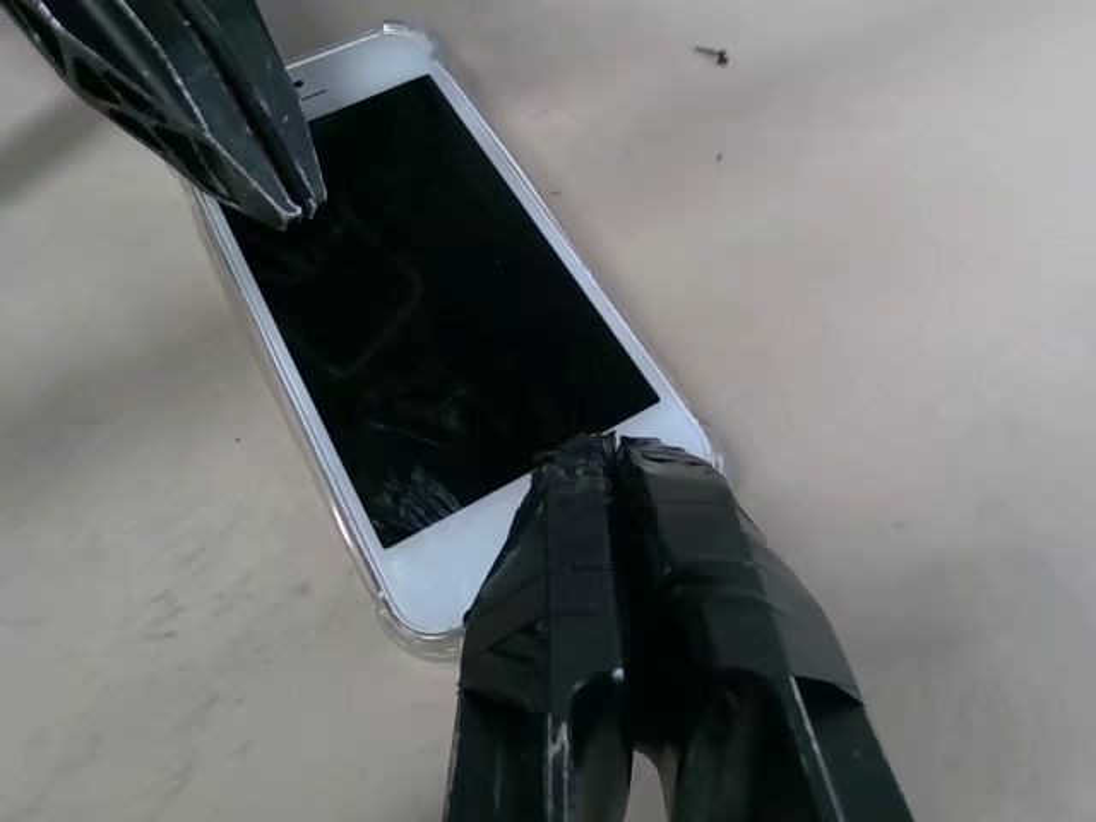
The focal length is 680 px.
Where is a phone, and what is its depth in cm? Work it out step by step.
Pixel: (439, 338)
Edges: (288, 415), (557, 227)
Span in the image = sqrt((557 - 288)^2 + (415 - 227)^2) = 328 px
Physical span ≈ 6.0 cm
Distance = focal length * physical span / span in the image = 680 * 6.0 / 328 = 12.4 cm
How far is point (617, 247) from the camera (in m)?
0.131
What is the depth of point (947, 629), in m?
0.105
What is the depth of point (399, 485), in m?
0.110
